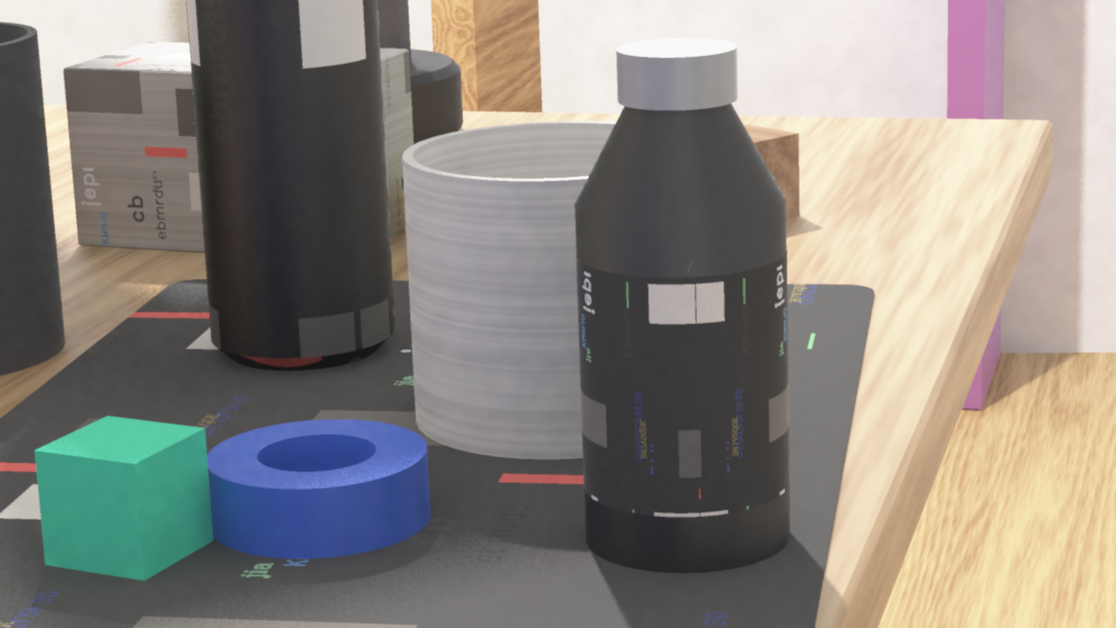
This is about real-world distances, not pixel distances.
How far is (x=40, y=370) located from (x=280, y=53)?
14.0 centimetres

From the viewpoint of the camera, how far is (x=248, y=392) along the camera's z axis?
0.79 m

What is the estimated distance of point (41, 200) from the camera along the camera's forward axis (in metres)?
0.83

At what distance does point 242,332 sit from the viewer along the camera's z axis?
80.3 centimetres

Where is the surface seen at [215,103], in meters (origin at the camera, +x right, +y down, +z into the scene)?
(-0.109, -0.067, 0.786)

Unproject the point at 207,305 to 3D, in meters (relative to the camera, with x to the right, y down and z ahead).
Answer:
(-0.127, -0.003, 0.893)

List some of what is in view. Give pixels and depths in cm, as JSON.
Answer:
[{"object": "bottle", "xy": [683, 323], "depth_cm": 60.2}, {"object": "block", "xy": [124, 497], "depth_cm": 62.3}]

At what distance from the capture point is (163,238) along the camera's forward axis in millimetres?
982

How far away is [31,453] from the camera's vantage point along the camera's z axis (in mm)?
732

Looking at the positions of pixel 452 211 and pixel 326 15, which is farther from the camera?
pixel 326 15

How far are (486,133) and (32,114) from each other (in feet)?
0.53

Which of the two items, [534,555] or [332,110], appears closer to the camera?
[534,555]

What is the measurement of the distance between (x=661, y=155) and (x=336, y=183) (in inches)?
8.36

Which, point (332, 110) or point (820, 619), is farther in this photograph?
point (332, 110)

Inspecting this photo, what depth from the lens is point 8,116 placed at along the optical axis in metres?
0.81

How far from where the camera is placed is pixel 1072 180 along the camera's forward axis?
3500 millimetres

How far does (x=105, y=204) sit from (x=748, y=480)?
0.44m

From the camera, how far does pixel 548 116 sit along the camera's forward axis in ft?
4.06
